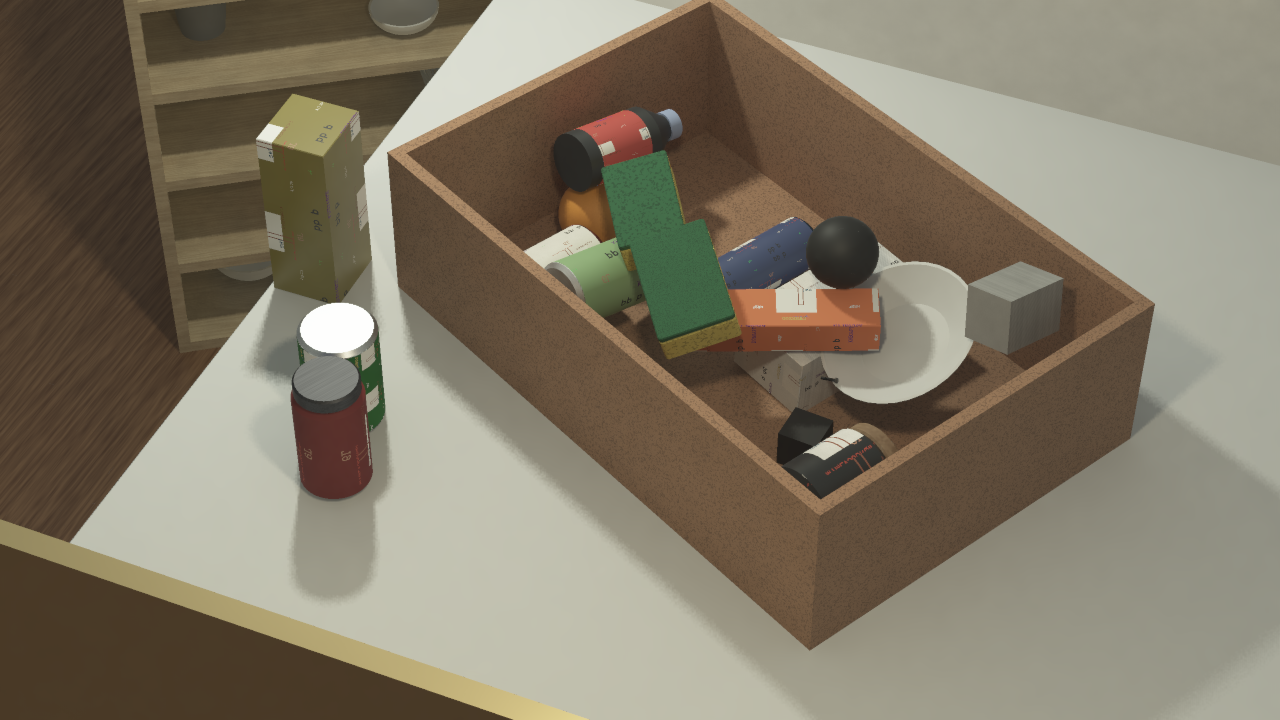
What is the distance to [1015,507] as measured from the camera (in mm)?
2410

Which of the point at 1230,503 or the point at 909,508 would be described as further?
the point at 1230,503

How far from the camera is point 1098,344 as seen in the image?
2342mm

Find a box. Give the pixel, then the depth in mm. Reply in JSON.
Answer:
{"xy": [804, 320], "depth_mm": 2434}

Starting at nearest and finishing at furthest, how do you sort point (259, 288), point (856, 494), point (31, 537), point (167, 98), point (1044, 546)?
1. point (31, 537)
2. point (856, 494)
3. point (1044, 546)
4. point (167, 98)
5. point (259, 288)

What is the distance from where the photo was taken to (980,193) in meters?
2.477

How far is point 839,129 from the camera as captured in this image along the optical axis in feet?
8.565

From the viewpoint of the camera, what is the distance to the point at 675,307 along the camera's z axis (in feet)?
7.870

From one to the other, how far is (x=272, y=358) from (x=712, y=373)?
16.51 inches

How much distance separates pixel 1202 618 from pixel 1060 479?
0.191 metres

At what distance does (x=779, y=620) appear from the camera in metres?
2.322

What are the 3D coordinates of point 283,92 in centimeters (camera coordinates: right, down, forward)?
(-50.5, -37.9, 381.0)

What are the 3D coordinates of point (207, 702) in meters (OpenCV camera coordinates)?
(-0.311, 0.247, 1.937)

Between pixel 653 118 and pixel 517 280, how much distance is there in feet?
0.932

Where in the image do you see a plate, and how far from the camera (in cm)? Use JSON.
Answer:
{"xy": [907, 335], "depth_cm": 246.1}

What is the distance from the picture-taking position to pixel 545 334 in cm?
242.9

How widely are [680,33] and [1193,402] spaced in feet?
2.049

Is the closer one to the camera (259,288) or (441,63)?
(441,63)

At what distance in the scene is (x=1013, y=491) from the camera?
239.0cm
